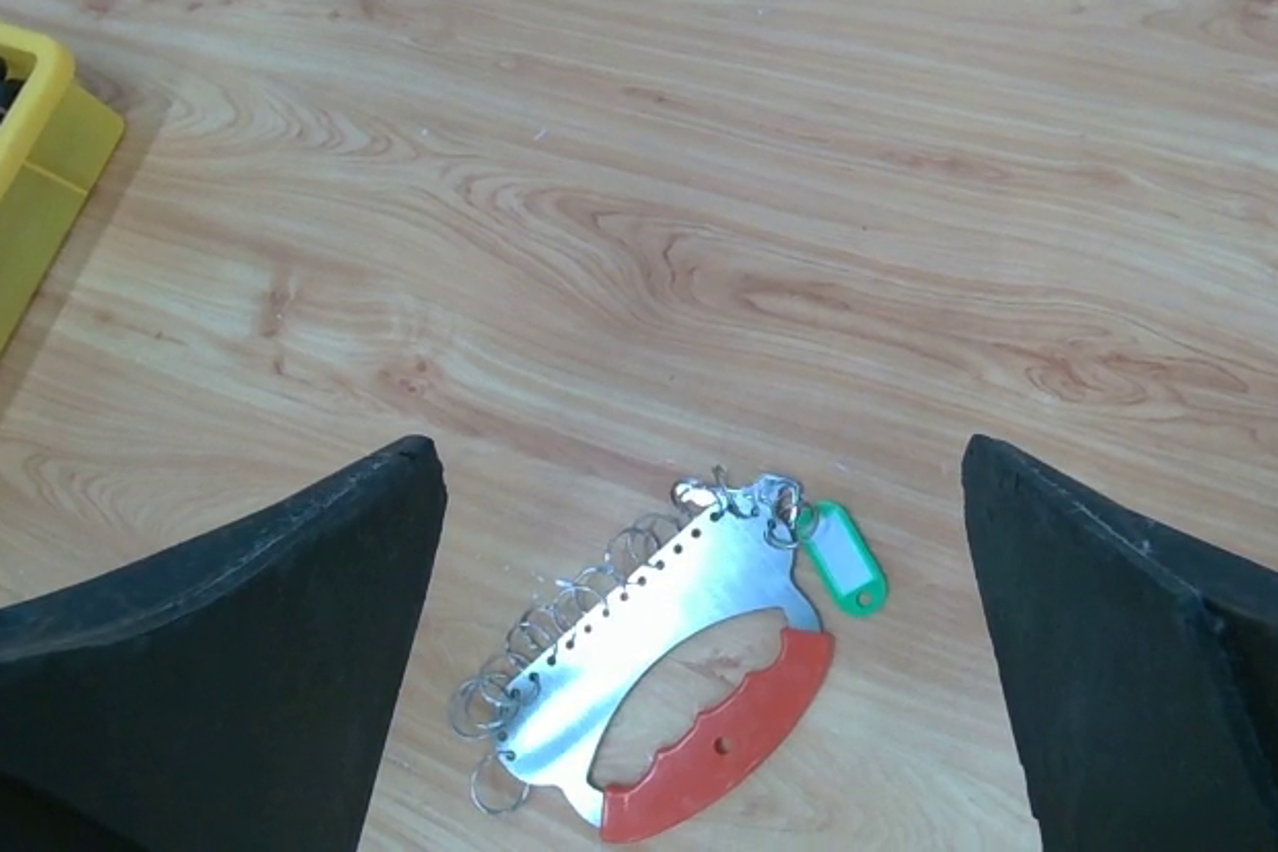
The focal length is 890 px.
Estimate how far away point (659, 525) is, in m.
0.375
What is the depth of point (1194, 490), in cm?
33.8
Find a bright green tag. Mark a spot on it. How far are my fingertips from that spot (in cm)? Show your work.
Where the fingertips would meet: at (667, 460), depth: about 14.9 cm
Bright green tag: at (855, 579), depth: about 35.0 cm
Forward = object depth - fingertip depth = 35.0 - 14.9 = 20.1 cm
Right of the fingertips: about 6.6 cm
Down from the fingertips: about 7.2 cm
Total distance = sqrt(forward^2 + right^2 + down^2) = sqrt(20.1^2 + 6.6^2 + 7.2^2) = 22.3 cm
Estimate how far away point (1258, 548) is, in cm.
32.8
